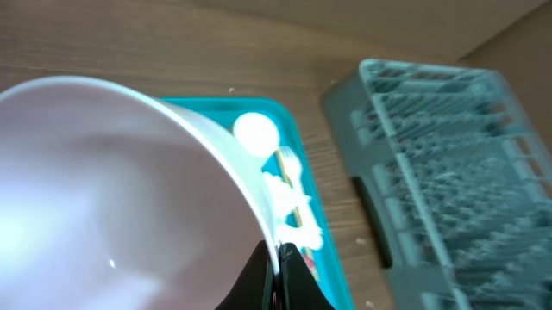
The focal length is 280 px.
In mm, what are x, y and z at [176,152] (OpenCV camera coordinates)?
(-41, -1, 115)

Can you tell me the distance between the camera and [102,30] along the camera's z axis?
0.376 meters

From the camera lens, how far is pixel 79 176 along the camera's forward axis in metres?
0.115

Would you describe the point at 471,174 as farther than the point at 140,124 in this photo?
Yes

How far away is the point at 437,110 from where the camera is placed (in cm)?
61.9

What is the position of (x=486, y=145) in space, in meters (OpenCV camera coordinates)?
(0.509, -0.027, 0.674)

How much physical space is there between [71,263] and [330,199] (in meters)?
0.371

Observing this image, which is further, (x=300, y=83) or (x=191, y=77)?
(x=300, y=83)

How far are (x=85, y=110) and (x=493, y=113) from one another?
2.747 feet

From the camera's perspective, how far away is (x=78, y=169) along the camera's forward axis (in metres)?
0.113

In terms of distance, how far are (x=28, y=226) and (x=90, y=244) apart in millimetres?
23

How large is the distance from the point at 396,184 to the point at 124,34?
443mm

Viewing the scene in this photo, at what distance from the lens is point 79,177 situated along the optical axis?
115mm

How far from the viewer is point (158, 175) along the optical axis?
4.81 inches

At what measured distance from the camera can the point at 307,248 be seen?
1.266 feet

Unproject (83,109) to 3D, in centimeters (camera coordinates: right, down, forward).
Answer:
(-6.7, -1.6, 9.6)

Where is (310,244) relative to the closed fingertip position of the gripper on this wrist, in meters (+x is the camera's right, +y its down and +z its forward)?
(0.047, 0.090, 0.293)

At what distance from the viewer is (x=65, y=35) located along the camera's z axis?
0.351 metres

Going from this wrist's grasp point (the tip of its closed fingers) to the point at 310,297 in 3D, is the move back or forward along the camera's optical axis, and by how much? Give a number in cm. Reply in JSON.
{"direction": "back", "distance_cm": 3.6}

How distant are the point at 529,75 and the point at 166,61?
907mm

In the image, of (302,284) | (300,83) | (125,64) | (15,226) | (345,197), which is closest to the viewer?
(302,284)

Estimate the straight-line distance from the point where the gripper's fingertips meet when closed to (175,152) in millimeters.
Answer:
57

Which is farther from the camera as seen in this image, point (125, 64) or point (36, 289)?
point (125, 64)

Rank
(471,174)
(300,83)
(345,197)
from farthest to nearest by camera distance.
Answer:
(471,174)
(300,83)
(345,197)

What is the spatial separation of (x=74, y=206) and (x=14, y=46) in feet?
1.091

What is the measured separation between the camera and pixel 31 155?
0.330ft

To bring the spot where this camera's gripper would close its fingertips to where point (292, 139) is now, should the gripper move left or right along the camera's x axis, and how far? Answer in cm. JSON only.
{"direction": "right", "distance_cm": 2.6}
